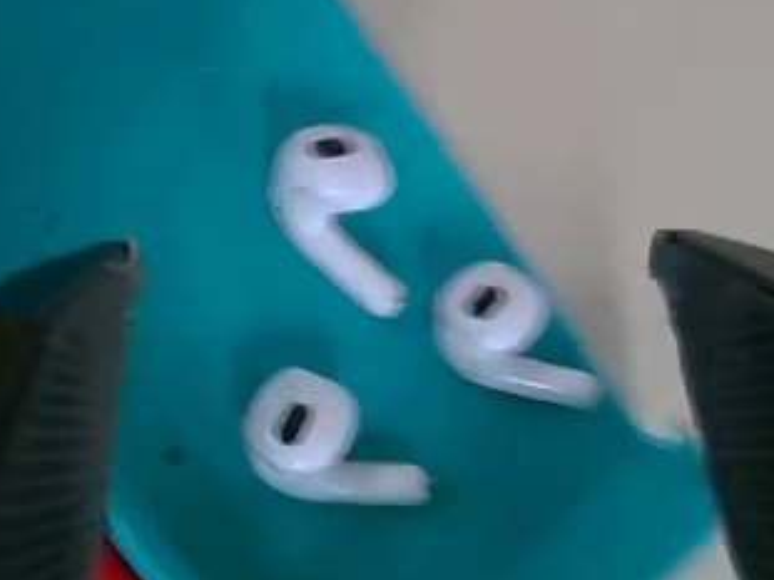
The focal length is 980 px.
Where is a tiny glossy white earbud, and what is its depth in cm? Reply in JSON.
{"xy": [494, 312], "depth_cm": 17.0}
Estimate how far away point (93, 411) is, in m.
0.081
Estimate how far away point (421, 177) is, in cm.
18.0
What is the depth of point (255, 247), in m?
0.171
